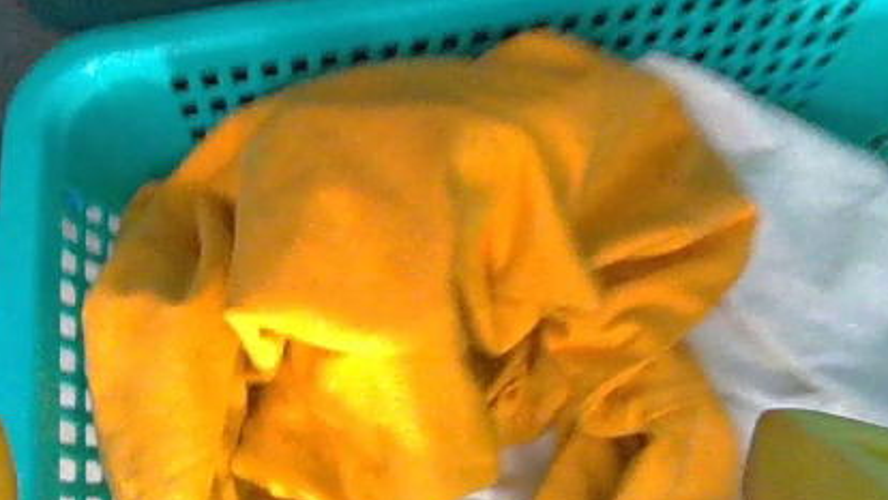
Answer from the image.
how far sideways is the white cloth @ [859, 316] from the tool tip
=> Roughly 6.3 in right for the white cloth.
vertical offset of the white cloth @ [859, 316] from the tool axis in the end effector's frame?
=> The gripper should go 3.8 in down.
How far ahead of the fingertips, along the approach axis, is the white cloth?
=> 5.9 in more.
